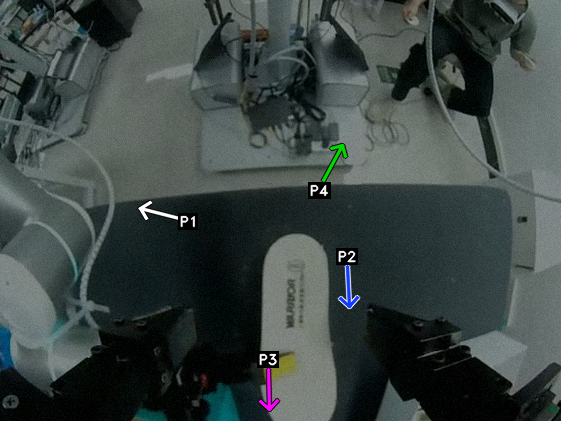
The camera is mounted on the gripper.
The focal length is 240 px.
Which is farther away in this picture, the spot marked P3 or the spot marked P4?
spot marked P4
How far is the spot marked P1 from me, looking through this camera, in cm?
42.7
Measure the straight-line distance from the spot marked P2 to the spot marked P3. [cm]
26.6
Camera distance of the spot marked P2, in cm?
41.4
